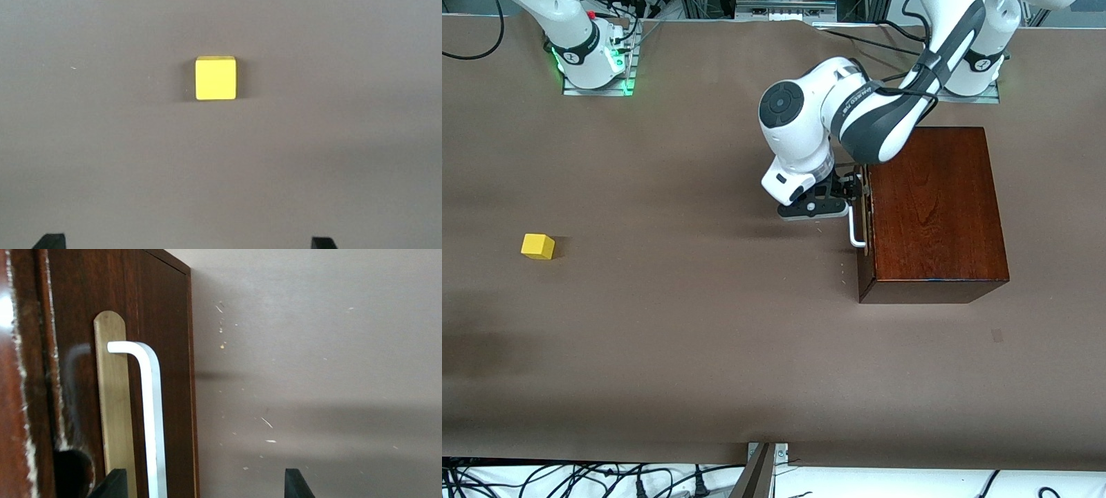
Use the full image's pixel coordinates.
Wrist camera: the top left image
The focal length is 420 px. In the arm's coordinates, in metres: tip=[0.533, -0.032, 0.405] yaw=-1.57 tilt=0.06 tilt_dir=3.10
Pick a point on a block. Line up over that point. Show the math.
Block: at (215, 77)
Going straight down, the gripper lands at: (209, 92)
Error right in the image ≈ 0.008 m
Error up in the image ≈ 0.019 m
Image right, in the arm's axes = (cos(yaw), sin(yaw)) = (cos(-1.57), sin(-1.57)) = (0.001, -1.000)
Image up, in the arm's axes = (-sin(yaw), cos(yaw)) = (1.000, 0.001)
Move = error right · image right + error up · image up = 0.008 · (0.001, -1.000) + 0.019 · (1.000, 0.001) = (0.019, -0.008) m
New position = tip + move = (0.533, -0.032) + (0.019, -0.008) = (0.552, -0.040) m
Distance to move = √(0.019² + (-0.008)²) = 0.021 m
Already lined up (within 0.02 m)? 0.021 ≥ 0.02, so no
